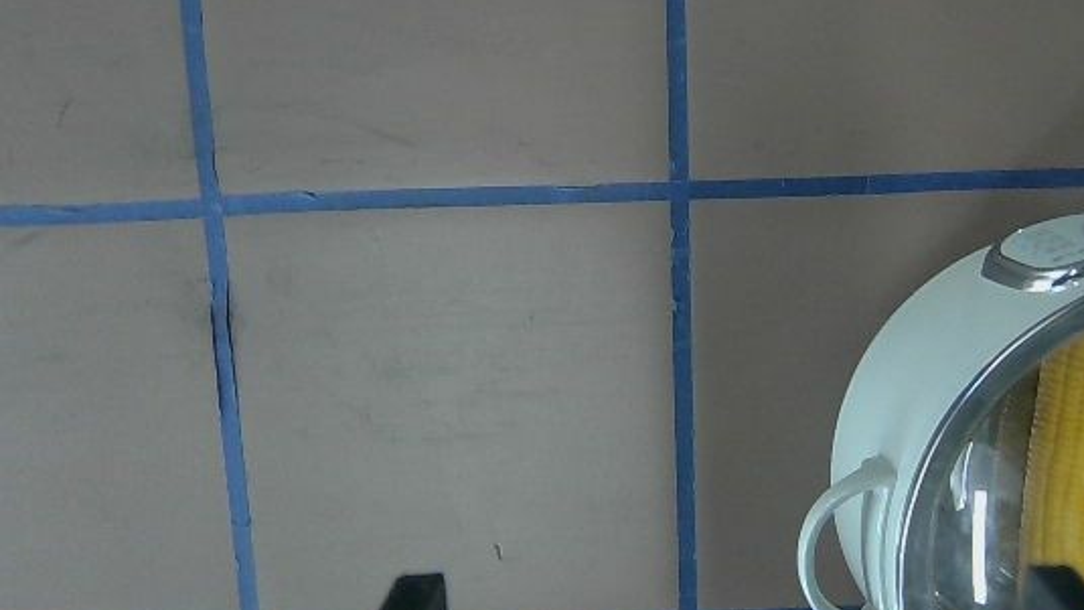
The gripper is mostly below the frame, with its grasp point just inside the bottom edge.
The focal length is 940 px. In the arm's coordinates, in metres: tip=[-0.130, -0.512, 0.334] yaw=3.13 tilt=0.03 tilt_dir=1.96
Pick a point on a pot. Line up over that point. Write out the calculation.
Pot: pixel (912, 375)
Spot straight below the gripper: (670, 280)
Error right in the image: about 0.102 m
Error up in the image: about -0.029 m
Image right, in the arm's axes = (cos(yaw), sin(yaw)) = (cos(3.13), sin(3.13)) = (-1.000, 0.012)
Image up, in the arm's axes = (-sin(yaw), cos(yaw)) = (-0.012, -1.000)
Move = error right * image right + error up * image up = 0.102 * (-1.000, 0.012) + (-0.029) * (-0.012, -1.000) = (-0.102, 0.030) m
Target = tip + move = (-0.130, -0.512) + (-0.102, 0.030) = (-0.232, -0.482) m
Distance to move = sqrt((-0.102)^2 + 0.030^2) = 0.106 m
Lined up to begin with (within 0.02 m)? 0.106 >= 0.02, so no
